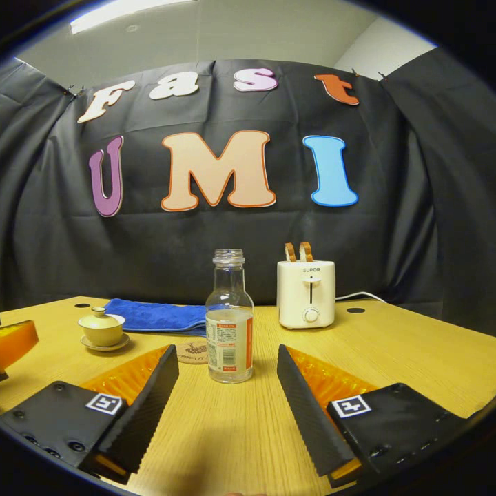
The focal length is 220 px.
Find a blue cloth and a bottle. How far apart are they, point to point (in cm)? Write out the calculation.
Blue cloth: at (152, 317), depth ≈ 48.2 cm
Bottle: at (229, 302), depth ≈ 26.5 cm
Offset in the image plane ≈ 22.0 cm
Depth offset = 48.2 - 26.5 = 21.7 cm
Straight-line distance = sqrt(offset in the image plane^2 + depth offset^2) = sqrt(22.0^2 + 21.7^2) = 30.9 cm
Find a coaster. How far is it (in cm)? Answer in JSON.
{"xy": [192, 350], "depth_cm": 36.6}
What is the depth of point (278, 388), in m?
0.24
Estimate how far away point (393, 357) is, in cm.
26.2
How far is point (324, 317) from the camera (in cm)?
45.3
